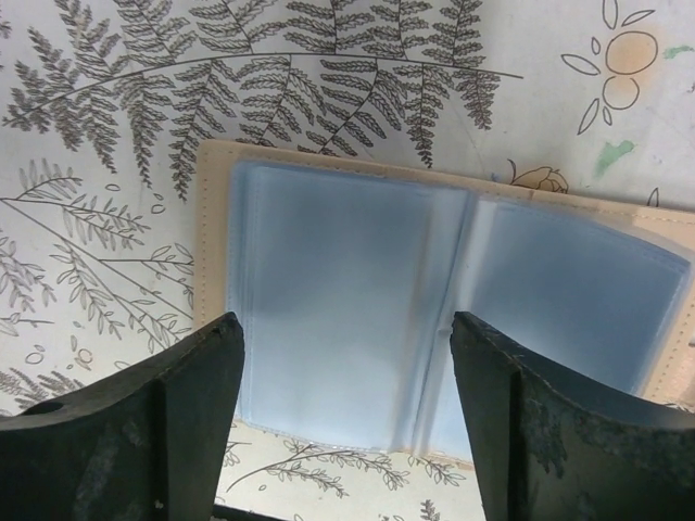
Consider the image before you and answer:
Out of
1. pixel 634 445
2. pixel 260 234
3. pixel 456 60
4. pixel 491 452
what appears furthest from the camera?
pixel 260 234

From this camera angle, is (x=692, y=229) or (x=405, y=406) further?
(x=405, y=406)

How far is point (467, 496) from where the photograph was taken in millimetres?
182

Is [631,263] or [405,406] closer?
[631,263]

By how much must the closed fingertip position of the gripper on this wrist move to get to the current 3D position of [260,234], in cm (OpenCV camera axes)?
(-2.8, -2.8, 0.5)

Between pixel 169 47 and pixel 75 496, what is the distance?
126 mm

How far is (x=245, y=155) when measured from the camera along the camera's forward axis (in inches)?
5.84

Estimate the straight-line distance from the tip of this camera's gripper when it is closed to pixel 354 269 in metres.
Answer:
0.02

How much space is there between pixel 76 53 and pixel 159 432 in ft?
0.41

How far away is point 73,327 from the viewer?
181 millimetres

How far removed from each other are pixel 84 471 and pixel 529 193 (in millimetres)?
128

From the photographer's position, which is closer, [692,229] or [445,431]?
[692,229]

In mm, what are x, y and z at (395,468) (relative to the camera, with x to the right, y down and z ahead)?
(19, 81, 182)

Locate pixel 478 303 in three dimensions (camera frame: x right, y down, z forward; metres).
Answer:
(0.042, 0.014, 0.151)

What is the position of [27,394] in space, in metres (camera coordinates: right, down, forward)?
(-0.135, 0.057, 0.196)

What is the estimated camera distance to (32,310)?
181mm

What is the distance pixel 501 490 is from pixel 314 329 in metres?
0.08

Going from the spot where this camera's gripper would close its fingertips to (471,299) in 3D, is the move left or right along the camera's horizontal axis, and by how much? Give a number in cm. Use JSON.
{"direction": "right", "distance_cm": 4.0}

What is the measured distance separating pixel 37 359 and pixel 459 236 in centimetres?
17.3

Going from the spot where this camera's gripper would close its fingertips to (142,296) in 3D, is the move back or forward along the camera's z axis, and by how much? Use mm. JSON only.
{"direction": "forward", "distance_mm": 23}

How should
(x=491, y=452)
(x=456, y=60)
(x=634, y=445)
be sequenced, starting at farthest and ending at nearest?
(x=456, y=60), (x=491, y=452), (x=634, y=445)

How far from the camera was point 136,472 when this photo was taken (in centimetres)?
7.5

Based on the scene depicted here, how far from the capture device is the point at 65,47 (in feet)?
0.47

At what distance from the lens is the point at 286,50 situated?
0.447 ft

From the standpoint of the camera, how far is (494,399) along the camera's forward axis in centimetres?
10.4

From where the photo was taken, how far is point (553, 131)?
13.4 cm

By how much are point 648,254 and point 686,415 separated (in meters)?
0.09
